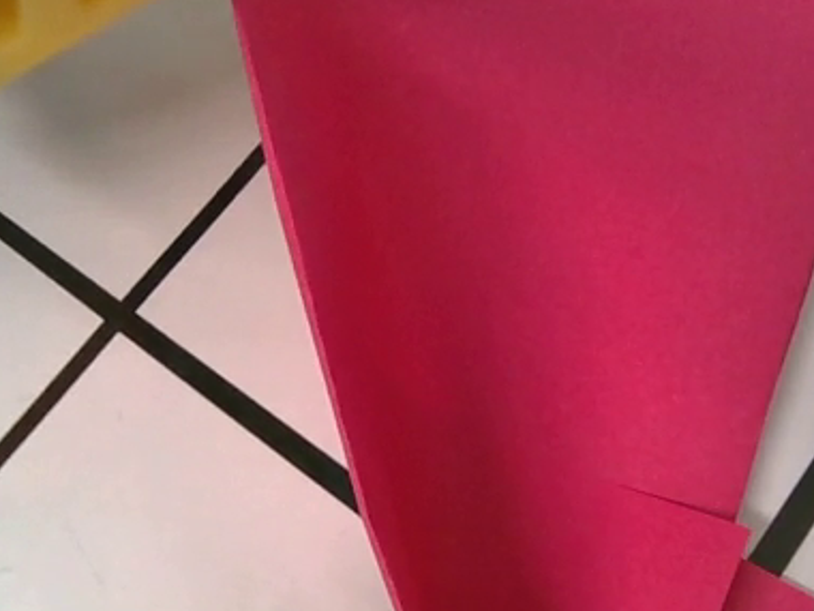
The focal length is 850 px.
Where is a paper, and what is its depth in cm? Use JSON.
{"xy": [558, 93], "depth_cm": 12.4}
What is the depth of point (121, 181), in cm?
14.9
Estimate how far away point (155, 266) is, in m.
0.139
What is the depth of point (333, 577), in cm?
11.0
